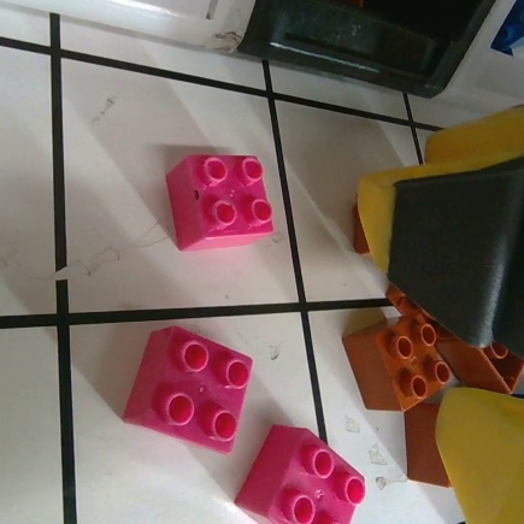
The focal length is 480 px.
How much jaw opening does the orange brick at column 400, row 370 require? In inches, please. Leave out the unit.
1.4
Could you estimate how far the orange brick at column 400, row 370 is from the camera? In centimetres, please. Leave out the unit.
19.0
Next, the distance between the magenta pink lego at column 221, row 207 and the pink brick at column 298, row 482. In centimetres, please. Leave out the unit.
9.5
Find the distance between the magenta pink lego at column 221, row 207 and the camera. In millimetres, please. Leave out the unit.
169
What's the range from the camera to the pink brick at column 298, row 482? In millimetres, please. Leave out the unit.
156
